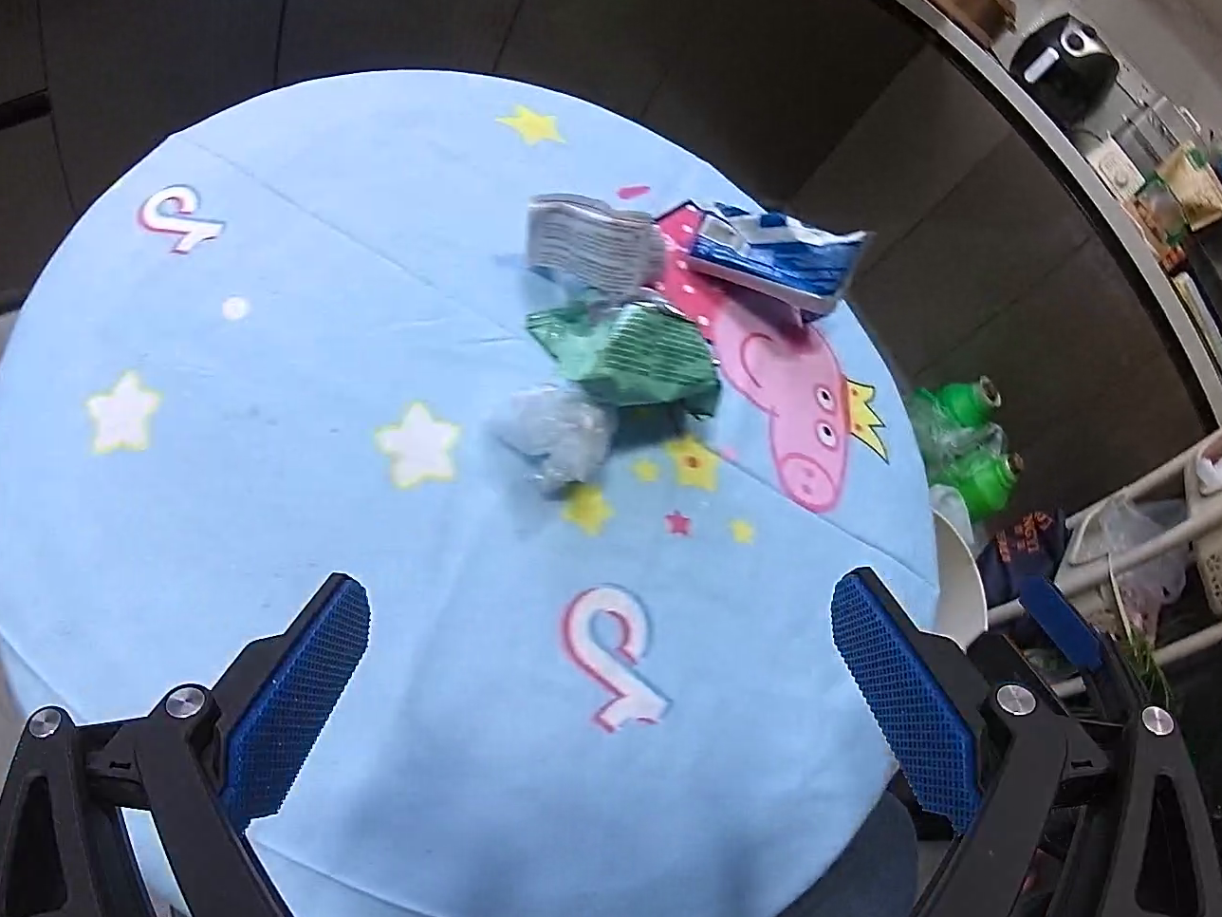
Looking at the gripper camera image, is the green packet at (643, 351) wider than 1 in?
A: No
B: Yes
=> B
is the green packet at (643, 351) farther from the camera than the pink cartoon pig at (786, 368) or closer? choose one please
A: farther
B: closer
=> B
